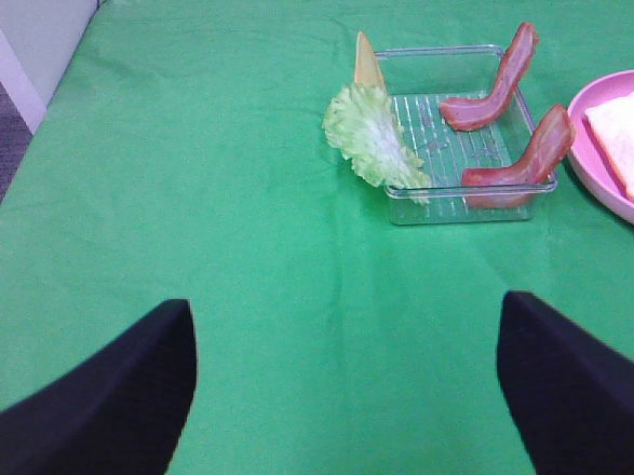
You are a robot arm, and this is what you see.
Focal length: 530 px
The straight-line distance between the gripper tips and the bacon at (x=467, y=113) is 17 in.
